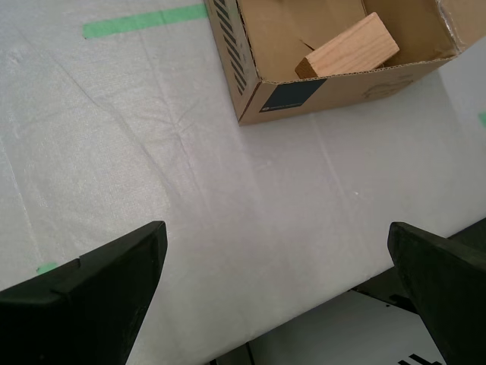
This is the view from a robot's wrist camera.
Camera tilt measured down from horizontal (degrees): 75
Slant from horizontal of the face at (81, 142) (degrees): 0
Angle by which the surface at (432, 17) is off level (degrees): 88
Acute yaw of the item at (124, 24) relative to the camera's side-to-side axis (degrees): 21
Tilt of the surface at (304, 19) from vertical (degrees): 90
